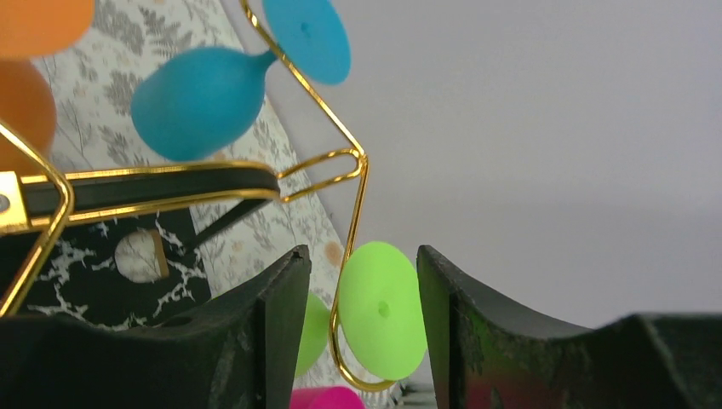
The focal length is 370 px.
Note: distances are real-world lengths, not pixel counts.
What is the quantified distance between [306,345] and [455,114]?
34.3 centimetres

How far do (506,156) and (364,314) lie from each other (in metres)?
0.337

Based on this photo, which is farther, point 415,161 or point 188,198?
point 415,161

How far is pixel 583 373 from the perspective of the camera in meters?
0.042

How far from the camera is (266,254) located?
0.505 metres

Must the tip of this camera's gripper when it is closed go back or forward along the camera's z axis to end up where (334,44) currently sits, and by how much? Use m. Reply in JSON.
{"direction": "forward", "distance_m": 0.098}

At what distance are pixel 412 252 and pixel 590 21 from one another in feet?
1.201

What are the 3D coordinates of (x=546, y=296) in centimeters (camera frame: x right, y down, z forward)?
(24.6, 11.8, 49.6)

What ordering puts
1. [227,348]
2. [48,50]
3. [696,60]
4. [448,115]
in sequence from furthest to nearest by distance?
1. [448,115]
2. [696,60]
3. [48,50]
4. [227,348]

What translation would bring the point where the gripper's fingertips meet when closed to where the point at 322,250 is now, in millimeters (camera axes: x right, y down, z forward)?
(-67, 49, 439)

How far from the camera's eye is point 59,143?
35.4 centimetres

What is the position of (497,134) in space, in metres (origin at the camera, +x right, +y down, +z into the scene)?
(0.164, -0.092, 0.451)

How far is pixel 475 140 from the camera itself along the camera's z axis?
0.467m

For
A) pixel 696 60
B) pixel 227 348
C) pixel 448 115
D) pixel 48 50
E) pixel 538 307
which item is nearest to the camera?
pixel 227 348

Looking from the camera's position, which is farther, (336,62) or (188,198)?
(336,62)

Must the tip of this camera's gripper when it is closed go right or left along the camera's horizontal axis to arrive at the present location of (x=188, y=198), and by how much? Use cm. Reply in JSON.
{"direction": "left", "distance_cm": 7.6}

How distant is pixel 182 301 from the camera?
382 millimetres

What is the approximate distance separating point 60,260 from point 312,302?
23.2cm

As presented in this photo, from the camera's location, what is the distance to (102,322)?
0.324 metres

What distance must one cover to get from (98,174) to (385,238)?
47.5cm

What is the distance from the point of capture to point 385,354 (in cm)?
19.5

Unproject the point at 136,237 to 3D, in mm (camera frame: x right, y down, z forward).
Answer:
(-228, 29, 366)

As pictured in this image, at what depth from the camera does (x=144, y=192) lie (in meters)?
0.150

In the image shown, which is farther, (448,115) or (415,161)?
(415,161)

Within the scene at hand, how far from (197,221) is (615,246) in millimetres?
499

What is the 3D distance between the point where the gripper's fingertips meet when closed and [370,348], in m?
0.067

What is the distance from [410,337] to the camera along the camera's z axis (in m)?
0.214
